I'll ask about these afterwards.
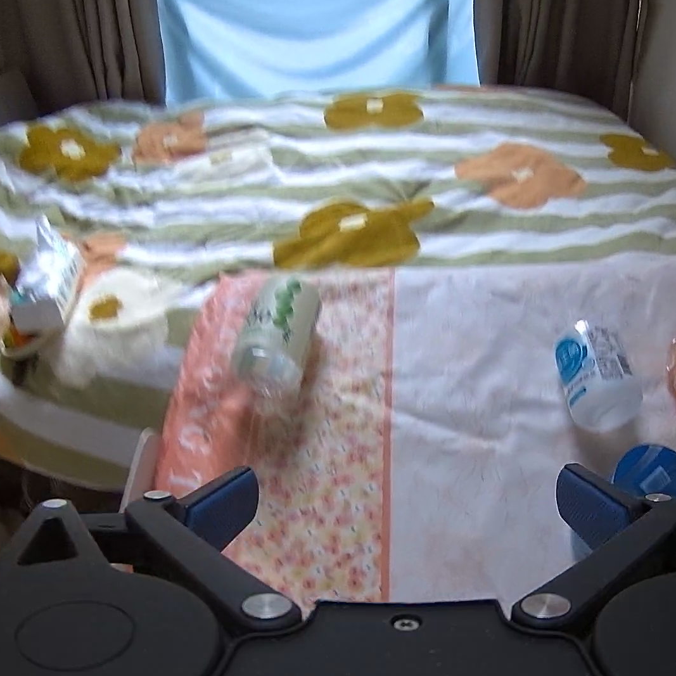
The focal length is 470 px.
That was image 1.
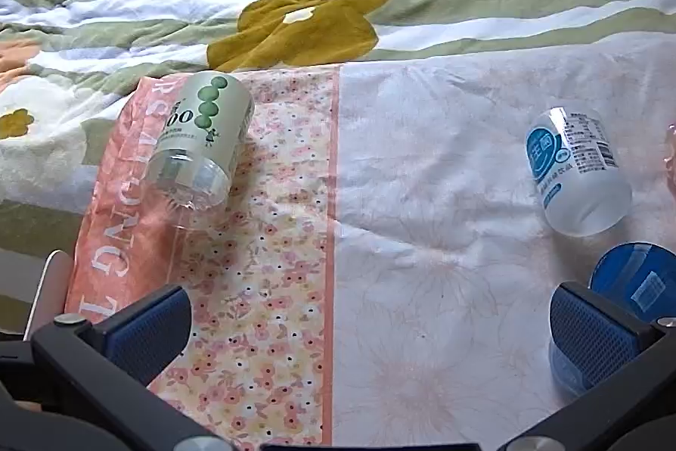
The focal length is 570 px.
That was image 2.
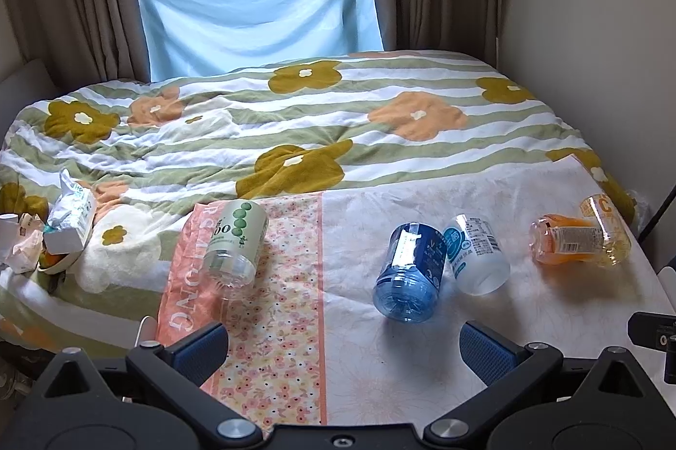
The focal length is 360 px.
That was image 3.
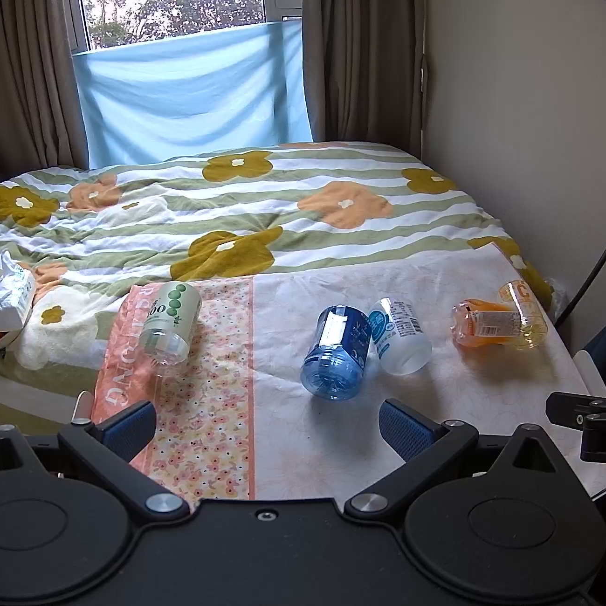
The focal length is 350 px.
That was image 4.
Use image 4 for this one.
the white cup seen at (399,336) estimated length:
9.1 centimeters
